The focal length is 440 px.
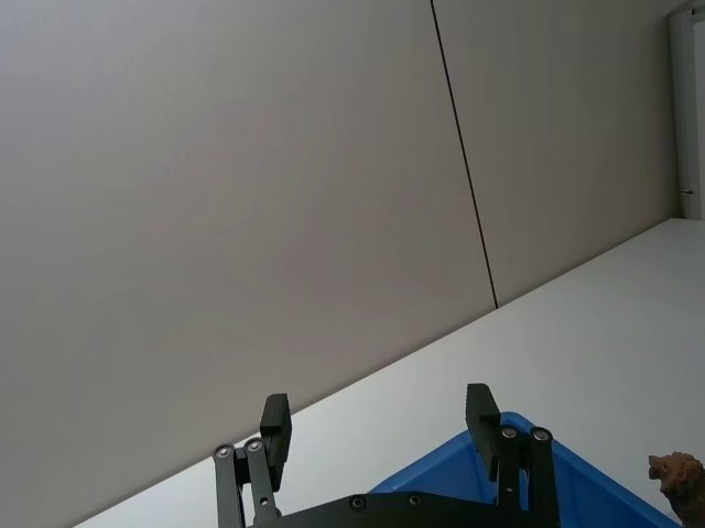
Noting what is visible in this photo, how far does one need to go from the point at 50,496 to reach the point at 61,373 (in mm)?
140

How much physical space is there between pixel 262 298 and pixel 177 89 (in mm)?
251

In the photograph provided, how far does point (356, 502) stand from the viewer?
120 millimetres

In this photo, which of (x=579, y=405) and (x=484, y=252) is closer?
(x=579, y=405)

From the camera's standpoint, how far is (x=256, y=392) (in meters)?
0.547

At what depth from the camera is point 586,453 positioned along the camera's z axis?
0.396 meters

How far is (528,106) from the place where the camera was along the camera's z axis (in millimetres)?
645

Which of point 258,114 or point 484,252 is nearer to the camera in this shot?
point 258,114

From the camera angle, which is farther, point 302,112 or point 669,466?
point 302,112

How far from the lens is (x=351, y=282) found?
577mm

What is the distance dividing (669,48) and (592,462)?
0.729 meters

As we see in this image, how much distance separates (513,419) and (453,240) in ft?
1.035

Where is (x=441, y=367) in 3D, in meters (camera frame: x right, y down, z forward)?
(0.116, 0.147, 0.578)

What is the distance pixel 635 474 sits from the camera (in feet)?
1.191

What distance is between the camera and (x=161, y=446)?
0.509 m

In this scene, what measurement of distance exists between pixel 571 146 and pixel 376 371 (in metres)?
0.471

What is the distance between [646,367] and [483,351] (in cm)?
18.6

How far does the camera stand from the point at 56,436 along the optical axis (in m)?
0.462

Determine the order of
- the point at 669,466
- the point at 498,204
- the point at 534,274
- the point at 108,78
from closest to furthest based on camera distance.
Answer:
the point at 669,466
the point at 108,78
the point at 498,204
the point at 534,274

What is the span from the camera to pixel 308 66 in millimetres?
509

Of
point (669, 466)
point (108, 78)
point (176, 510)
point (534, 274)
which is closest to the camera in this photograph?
point (669, 466)

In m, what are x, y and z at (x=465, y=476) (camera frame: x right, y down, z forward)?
(0.090, 0.179, 0.352)

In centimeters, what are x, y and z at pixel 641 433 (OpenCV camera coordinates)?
(26.7, 16.4, 40.0)
